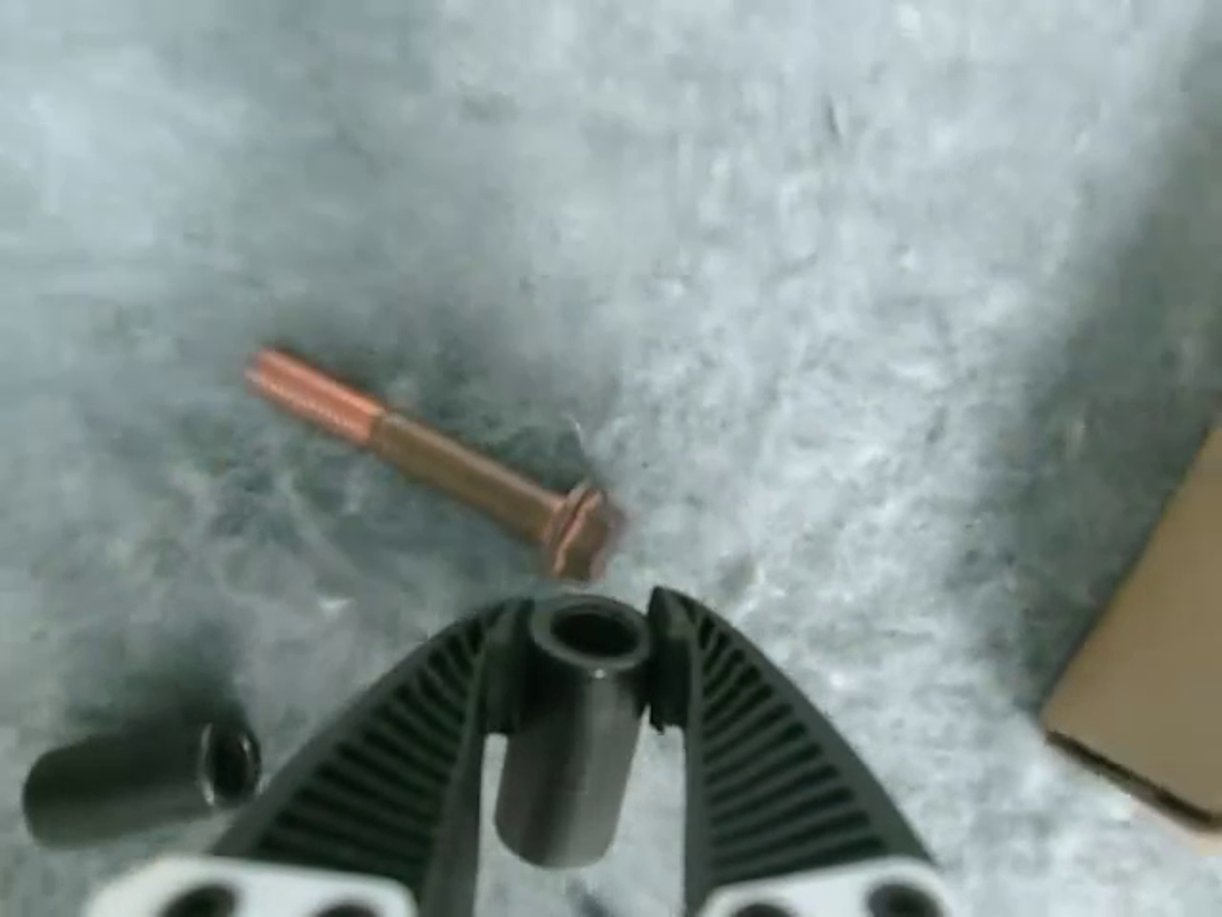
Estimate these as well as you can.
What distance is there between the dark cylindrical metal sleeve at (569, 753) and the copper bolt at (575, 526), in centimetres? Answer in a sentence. My estimate is 4.1 centimetres.
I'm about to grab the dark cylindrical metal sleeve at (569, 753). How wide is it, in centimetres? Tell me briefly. Around 1.6 centimetres across.
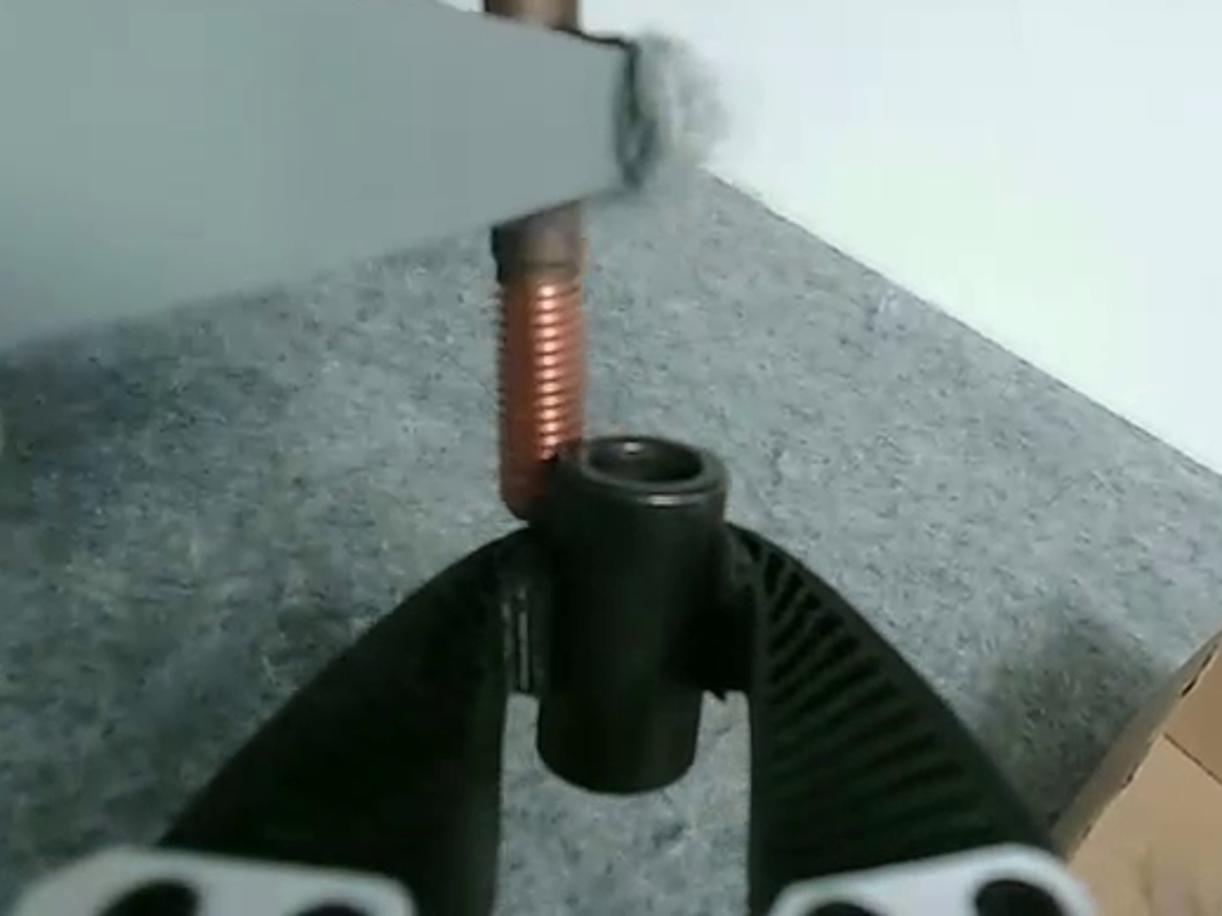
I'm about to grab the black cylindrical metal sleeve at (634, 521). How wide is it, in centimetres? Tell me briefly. Around 1.7 centimetres across.
